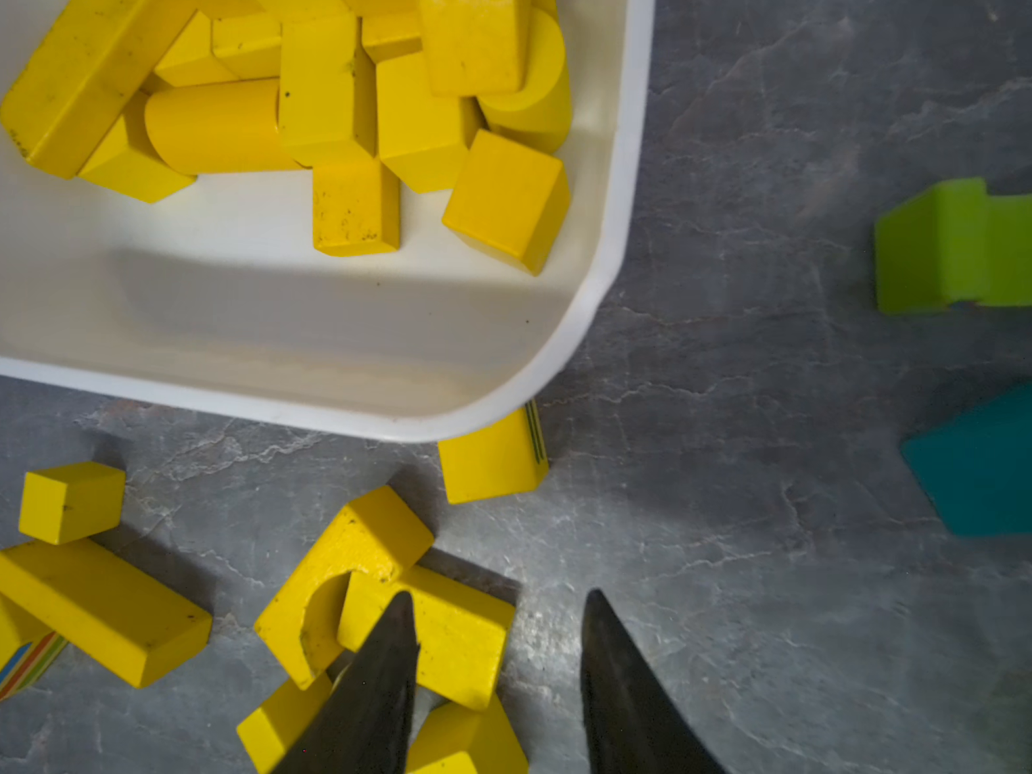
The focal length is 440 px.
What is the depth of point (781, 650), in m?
0.141
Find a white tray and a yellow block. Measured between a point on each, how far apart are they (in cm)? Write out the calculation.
White tray: pixel (181, 301), depth: about 20.0 cm
Yellow block: pixel (133, 624), depth: about 17.7 cm
Offset in the image plane: about 12.4 cm
Depth offset = 20.0 - 17.7 = 2.3 cm
Total distance = sqrt(offset in the image plane^2 + depth offset^2) = sqrt(12.4^2 + 2.3^2) = 12.6 cm
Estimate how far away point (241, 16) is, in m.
0.156
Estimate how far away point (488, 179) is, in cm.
13.4
